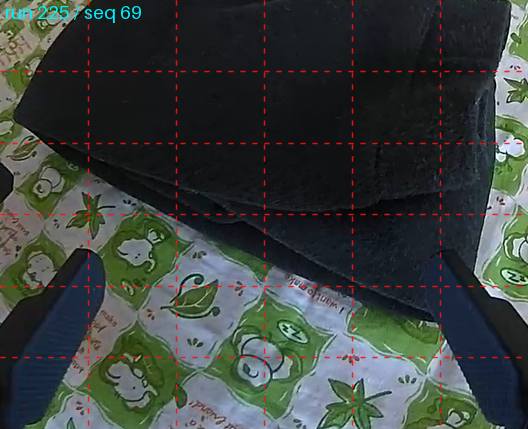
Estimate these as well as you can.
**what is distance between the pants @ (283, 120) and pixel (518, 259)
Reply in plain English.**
I get 12.6cm.

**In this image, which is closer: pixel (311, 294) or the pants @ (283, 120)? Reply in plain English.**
The pants @ (283, 120) is closest.

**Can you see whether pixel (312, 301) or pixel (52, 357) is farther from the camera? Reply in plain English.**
The farther one is pixel (312, 301).

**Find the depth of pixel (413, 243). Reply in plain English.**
Its depth is about 14.4cm.

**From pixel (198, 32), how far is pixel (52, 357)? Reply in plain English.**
About 14.5cm apart.

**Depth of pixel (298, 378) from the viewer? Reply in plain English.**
Somewhere near 16.6cm.

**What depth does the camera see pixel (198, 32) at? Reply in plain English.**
Roughly 17.2cm from the viewpoint.

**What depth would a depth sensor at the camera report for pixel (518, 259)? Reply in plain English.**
I'd estimate 17.1cm.

